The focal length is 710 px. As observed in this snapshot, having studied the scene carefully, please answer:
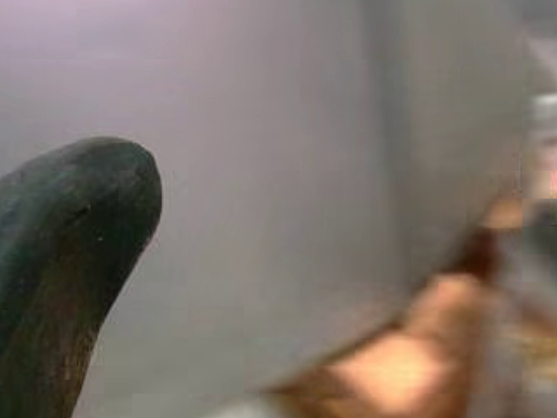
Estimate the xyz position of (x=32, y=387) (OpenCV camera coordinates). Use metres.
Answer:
(-0.024, 0.017, 0.071)

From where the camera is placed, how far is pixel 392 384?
0.84m

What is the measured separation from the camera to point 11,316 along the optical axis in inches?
2.59

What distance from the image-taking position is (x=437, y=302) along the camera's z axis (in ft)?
2.86

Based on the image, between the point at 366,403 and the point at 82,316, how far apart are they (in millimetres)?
813

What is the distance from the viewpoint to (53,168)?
0.08 metres

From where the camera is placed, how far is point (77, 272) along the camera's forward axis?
79 mm

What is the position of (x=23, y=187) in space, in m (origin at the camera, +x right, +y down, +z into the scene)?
(-0.028, -0.002, 0.077)

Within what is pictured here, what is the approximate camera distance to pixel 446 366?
83.7cm

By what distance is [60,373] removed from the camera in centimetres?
7.7

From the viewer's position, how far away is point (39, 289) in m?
0.07

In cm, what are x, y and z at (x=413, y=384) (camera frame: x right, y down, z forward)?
(15.9, 20.5, 83.4)

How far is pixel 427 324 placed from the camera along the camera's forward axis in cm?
86.5

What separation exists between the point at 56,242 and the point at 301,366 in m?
0.81
